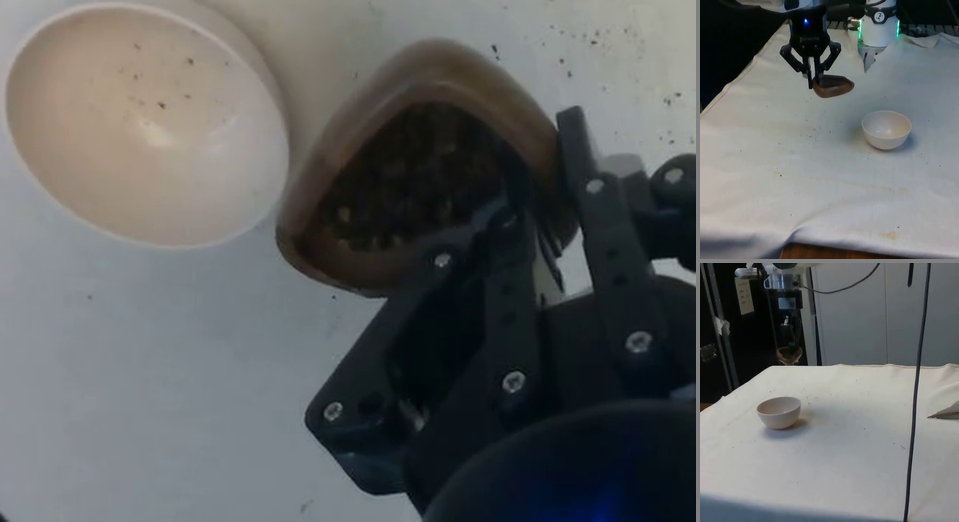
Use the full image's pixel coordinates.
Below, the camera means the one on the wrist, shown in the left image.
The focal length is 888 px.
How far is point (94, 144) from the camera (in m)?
0.423
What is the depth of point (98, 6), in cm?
34.2
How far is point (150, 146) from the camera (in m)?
0.437
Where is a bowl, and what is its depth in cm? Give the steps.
Pixel: (144, 119)
Opposite edges: (20, 156), (278, 91)
Span in pixels = √((278 − 20)² + (156 − 91)²) = 266 px
True span ≈ 11.9 cm
Depth = focal length × true span ÷ span in pixels = 888 × 11.9 ÷ 266 = 39.7 cm
